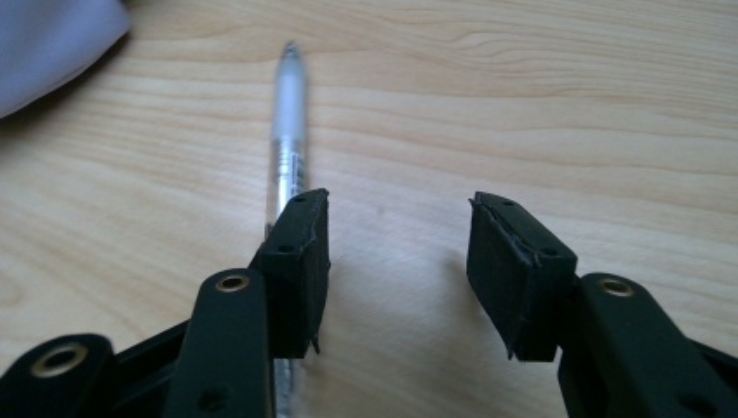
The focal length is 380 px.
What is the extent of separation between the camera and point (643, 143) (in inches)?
5.31

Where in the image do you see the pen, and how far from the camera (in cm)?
(288, 131), 13.2 cm

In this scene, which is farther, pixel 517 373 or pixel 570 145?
pixel 570 145

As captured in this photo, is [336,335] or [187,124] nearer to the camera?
[336,335]

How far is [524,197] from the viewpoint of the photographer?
125 millimetres

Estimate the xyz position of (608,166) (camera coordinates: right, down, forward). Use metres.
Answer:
(0.083, -0.015, 0.130)

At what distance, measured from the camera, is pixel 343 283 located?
0.366ft

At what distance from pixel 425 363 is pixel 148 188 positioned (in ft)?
0.345

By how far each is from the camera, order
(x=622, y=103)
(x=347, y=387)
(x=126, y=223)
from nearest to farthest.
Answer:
(x=347, y=387) < (x=126, y=223) < (x=622, y=103)

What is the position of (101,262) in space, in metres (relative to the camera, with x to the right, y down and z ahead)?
(-0.082, 0.016, 0.115)

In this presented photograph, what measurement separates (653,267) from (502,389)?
6.1cm

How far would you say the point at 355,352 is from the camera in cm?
10.3

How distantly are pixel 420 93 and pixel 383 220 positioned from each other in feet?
0.187

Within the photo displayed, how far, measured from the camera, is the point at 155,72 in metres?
0.154

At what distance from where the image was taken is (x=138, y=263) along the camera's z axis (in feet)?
0.378

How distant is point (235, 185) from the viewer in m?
0.128

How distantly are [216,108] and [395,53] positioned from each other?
0.248 ft

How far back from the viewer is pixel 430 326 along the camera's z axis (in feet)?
0.346
